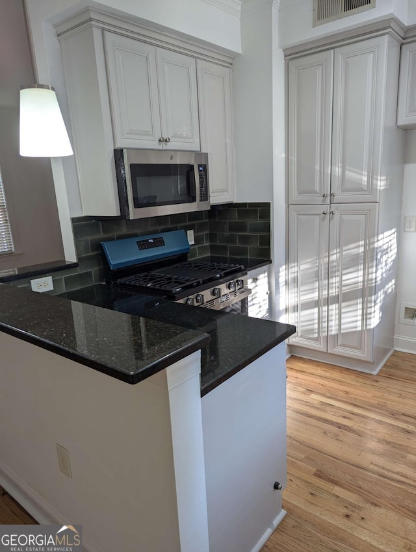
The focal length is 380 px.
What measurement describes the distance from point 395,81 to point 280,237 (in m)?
1.31

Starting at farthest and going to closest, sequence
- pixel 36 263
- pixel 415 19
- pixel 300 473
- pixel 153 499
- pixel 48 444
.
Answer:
pixel 36 263
pixel 415 19
pixel 300 473
pixel 48 444
pixel 153 499

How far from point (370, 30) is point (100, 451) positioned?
2810mm

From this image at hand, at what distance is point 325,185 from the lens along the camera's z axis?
2850 mm

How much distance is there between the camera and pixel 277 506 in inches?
67.3

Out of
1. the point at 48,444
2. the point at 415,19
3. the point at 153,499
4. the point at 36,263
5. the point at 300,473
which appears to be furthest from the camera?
the point at 36,263

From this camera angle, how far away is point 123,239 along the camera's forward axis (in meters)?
2.61

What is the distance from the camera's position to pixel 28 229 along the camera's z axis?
3881 mm

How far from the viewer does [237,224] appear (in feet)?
10.4

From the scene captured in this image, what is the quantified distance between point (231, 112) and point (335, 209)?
1083mm

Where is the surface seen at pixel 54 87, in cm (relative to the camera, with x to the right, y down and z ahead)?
(-86, -106, 216)

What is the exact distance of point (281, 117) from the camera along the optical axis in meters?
2.88

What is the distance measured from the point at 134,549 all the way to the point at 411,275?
2824 millimetres

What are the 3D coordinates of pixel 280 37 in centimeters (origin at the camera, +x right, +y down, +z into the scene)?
(51, -169, 273)

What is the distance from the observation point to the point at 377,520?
173 centimetres

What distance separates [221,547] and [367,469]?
1.04m

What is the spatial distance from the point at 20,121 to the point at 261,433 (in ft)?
5.90

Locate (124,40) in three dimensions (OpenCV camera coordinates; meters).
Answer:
(-0.46, -1.31, 2.13)

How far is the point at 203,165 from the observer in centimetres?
267

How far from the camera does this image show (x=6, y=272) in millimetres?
2082

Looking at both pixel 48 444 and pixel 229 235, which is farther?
pixel 229 235

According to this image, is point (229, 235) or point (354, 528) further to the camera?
point (229, 235)

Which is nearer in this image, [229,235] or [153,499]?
[153,499]
